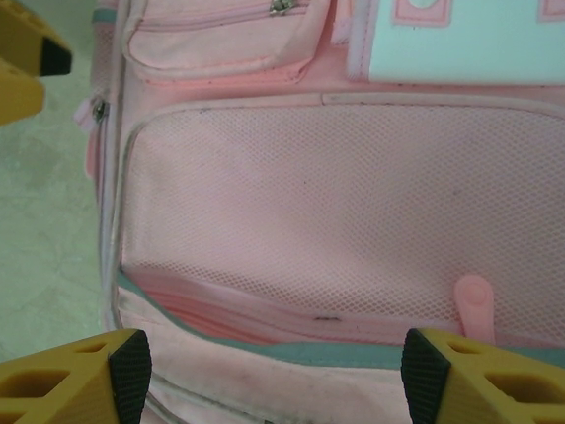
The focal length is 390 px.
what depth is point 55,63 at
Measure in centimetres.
around 24.7 centimetres

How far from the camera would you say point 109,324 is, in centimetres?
around 20.3 centimetres

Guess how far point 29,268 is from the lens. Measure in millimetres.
around 317 millimetres

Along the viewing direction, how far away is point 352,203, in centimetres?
around 17.1 centimetres

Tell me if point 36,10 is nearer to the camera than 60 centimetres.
yes

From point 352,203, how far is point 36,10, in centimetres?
around 36.2 centimetres

